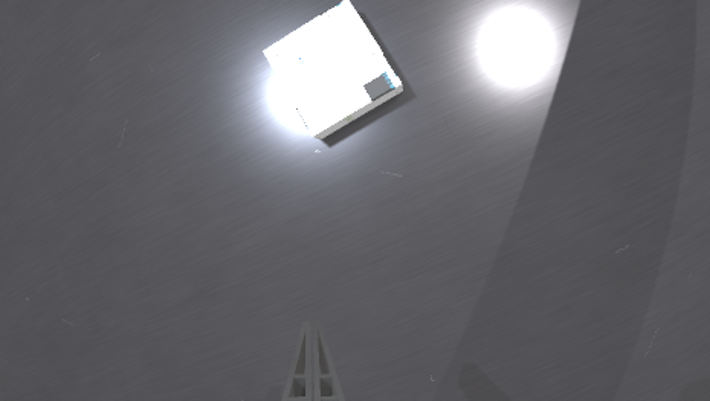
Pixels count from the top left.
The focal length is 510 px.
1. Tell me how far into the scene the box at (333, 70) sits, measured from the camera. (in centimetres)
approx. 29.2cm
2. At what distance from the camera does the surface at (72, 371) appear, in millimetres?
approx. 357mm
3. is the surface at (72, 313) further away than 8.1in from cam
yep
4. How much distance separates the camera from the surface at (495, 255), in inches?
approx. 12.0in
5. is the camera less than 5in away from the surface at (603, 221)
nope
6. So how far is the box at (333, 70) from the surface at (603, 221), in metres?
approx. 0.190m
